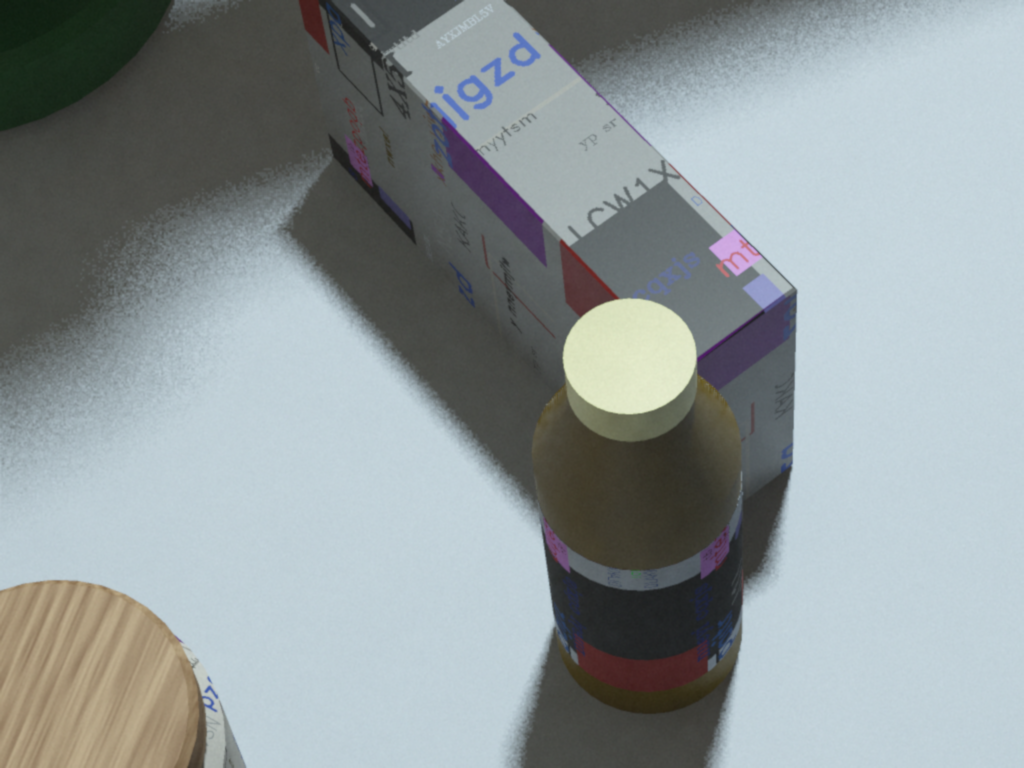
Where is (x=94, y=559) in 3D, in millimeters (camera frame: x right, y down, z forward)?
(-115, 49, 813)

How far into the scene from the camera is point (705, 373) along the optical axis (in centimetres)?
72.9

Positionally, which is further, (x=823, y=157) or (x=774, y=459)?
(x=823, y=157)

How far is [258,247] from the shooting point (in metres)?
0.859

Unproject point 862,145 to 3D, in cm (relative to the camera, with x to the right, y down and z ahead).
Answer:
(10.3, -7.0, 86.2)

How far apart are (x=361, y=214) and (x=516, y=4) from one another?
0.087 m

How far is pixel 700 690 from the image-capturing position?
0.774 meters

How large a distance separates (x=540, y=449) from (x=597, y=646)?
0.074 m

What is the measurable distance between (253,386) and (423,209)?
0.231 feet

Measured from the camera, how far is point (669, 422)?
664 mm

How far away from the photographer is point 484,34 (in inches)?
30.47

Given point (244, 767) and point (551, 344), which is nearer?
point (244, 767)

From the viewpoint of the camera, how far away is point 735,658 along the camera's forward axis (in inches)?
30.82

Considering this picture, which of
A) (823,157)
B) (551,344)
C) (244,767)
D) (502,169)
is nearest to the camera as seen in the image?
(244,767)

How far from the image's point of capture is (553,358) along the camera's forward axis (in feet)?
2.649

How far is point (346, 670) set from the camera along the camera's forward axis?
791 mm

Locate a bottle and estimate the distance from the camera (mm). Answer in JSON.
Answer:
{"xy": [641, 512], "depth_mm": 684}

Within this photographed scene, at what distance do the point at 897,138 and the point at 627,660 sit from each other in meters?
0.200
